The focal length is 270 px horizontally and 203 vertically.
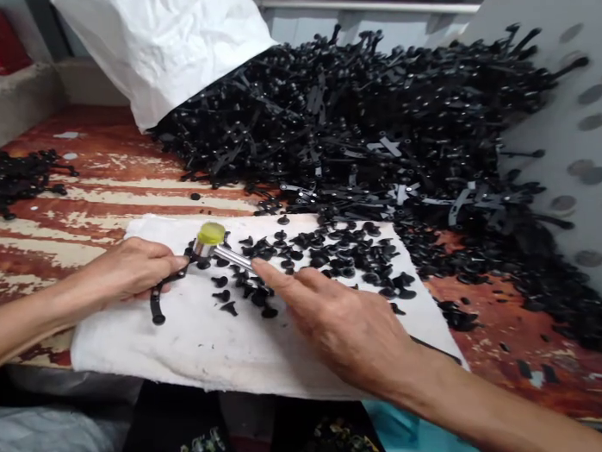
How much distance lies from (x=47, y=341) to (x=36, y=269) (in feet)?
0.391

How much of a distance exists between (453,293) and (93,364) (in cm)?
38.6

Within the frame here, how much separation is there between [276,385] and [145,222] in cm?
28.4

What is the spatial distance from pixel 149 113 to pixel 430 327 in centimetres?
54.9

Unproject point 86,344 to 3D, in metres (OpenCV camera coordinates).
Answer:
(-0.189, 0.142, 0.191)

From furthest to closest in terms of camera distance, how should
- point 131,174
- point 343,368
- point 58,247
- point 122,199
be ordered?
point 131,174, point 122,199, point 58,247, point 343,368

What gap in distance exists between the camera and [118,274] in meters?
0.162

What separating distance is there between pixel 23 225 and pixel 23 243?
0.044 metres

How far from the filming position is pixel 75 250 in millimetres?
277

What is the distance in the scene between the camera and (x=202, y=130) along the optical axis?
45.0 cm

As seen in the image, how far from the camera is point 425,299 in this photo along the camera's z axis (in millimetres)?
320

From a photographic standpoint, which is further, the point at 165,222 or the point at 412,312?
the point at 165,222

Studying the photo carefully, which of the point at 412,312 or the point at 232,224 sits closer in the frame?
the point at 412,312

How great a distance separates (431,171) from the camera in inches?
17.33

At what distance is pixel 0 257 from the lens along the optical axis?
24.0 cm

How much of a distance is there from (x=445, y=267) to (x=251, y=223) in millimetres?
245

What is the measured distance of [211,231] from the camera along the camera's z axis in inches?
9.19

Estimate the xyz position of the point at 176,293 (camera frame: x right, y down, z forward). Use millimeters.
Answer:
(-127, 93, 251)

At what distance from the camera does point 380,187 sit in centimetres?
42.0

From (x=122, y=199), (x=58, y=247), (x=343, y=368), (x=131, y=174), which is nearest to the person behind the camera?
(x=343, y=368)

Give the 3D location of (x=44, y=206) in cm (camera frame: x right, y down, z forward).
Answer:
(-39.0, -4.3, 32.0)

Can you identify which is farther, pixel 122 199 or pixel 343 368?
pixel 122 199

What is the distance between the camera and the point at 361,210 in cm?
41.5
